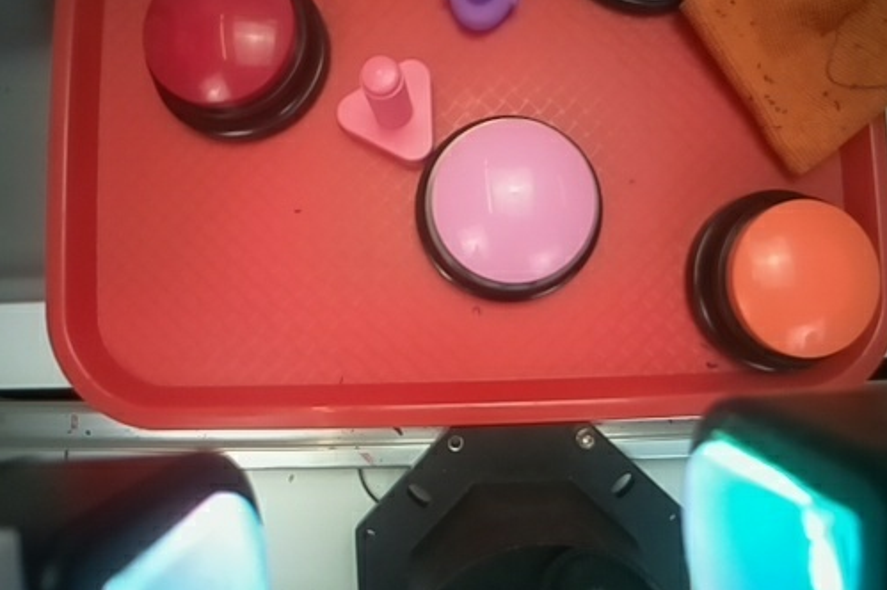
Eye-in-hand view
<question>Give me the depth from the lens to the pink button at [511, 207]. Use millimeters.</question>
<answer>250 millimeters</answer>
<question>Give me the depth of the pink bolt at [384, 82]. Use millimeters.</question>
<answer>228 millimeters</answer>
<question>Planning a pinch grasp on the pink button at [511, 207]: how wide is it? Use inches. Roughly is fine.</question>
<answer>3 inches</answer>
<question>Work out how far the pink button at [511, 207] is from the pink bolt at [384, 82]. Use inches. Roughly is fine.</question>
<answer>3 inches</answer>
